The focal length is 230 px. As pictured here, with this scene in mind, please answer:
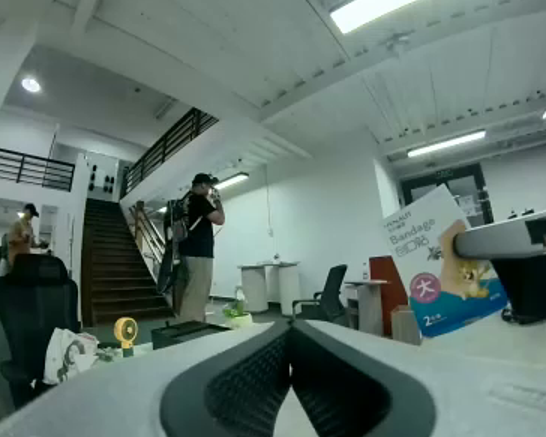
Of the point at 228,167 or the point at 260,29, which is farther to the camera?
the point at 228,167

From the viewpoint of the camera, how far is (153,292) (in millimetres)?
3565

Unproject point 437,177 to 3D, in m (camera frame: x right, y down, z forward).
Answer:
(3.718, -0.910, 4.345)

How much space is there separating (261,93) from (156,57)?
1.14 meters

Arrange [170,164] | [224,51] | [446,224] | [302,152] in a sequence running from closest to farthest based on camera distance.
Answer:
[446,224]
[224,51]
[302,152]
[170,164]

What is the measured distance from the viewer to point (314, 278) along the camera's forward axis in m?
3.28

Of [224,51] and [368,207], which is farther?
[368,207]

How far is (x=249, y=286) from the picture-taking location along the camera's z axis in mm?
3498

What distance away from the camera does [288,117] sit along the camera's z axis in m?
2.79

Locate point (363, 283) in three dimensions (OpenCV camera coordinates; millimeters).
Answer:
(1055, 768, 2484)

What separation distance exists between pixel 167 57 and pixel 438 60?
8.850 ft

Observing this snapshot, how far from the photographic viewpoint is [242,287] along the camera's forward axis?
3630 millimetres

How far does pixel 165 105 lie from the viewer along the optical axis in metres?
6.22

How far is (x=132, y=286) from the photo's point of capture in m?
3.46

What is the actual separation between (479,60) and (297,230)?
3.31 m

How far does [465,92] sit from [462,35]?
1.31 m

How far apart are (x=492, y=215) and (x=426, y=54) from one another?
3990 millimetres

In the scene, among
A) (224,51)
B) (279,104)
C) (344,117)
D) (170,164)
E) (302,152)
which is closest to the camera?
(224,51)

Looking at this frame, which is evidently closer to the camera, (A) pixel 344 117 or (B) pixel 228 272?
(A) pixel 344 117

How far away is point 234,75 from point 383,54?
1440 mm

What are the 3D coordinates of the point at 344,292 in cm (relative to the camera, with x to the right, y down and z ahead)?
(87.1, 92.1, 265.5)

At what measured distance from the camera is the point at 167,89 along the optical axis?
5.966 ft

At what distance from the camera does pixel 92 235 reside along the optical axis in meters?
2.61
